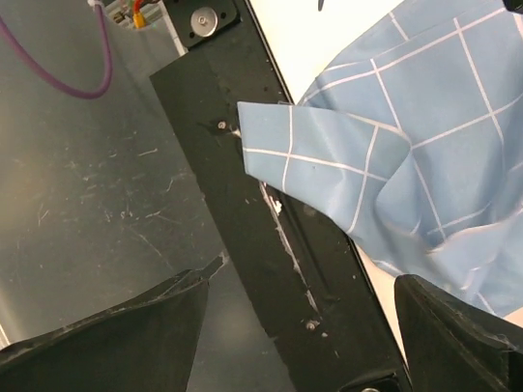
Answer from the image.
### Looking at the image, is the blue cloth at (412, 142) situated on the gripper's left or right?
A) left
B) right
B)

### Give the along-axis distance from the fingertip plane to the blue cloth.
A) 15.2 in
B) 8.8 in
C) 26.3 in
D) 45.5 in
B)

